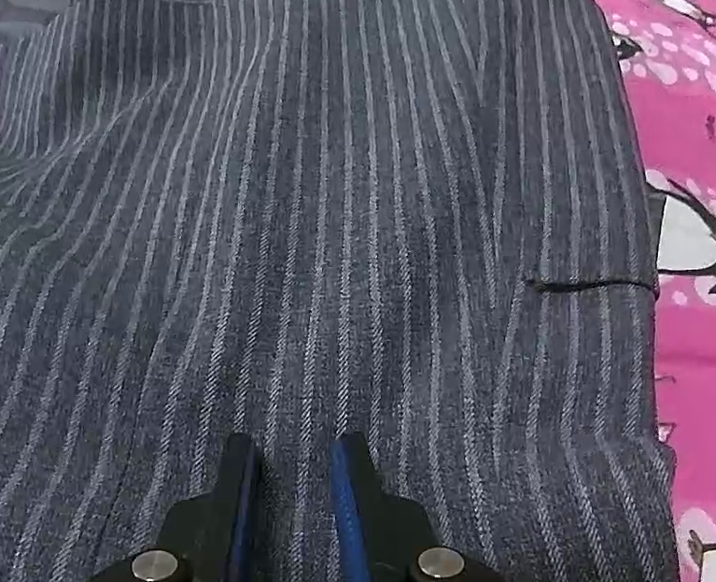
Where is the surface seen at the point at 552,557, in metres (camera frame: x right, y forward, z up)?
(0.038, 0.097, -0.050)

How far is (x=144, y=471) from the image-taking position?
0.366 ft

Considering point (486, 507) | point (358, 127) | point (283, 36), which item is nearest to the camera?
point (486, 507)

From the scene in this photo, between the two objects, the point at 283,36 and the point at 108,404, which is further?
the point at 283,36

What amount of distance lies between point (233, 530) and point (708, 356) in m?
0.150

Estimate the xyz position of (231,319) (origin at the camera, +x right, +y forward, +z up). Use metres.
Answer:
(-0.030, 0.135, -0.007)

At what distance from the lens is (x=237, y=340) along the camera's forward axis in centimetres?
13.2

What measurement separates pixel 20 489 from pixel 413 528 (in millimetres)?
82

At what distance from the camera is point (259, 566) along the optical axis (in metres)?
0.097

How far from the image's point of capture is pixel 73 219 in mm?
156

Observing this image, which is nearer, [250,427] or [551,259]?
[250,427]

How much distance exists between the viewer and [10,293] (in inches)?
5.12

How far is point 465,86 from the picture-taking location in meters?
0.179

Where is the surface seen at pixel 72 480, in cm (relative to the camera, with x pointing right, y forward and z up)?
(-6.0, 10.7, -4.1)

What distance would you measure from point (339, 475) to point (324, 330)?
0.039 meters

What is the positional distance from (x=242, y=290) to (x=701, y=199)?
17.8 cm

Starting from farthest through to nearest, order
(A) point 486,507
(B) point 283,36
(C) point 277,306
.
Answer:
1. (B) point 283,36
2. (C) point 277,306
3. (A) point 486,507

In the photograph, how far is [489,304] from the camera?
13.6cm

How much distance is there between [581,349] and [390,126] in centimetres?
8.9

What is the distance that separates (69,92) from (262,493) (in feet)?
0.600

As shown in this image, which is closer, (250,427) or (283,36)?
(250,427)

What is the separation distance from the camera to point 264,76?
193mm

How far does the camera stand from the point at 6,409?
113 mm
